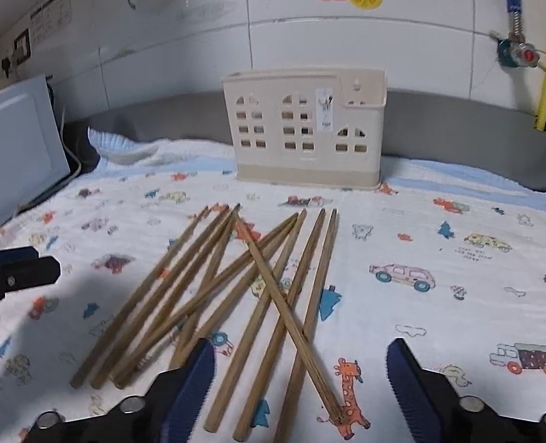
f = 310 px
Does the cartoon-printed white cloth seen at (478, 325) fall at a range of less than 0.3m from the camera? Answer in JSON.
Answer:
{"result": true}
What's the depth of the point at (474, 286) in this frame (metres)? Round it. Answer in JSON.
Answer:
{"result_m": 0.22}
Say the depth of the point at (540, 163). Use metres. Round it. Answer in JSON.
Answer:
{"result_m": 0.35}
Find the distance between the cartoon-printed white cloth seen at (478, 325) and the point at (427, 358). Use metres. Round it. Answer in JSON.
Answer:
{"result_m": 0.05}
